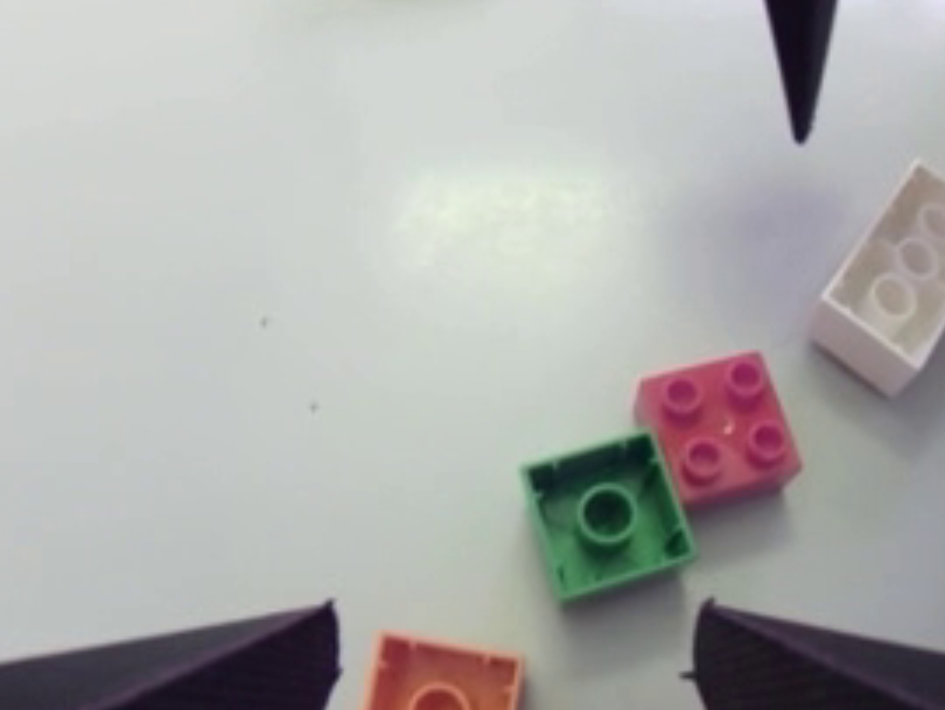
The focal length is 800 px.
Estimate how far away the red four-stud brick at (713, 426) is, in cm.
18.9
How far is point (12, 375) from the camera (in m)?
0.217
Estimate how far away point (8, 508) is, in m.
0.201
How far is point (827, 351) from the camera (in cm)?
20.5
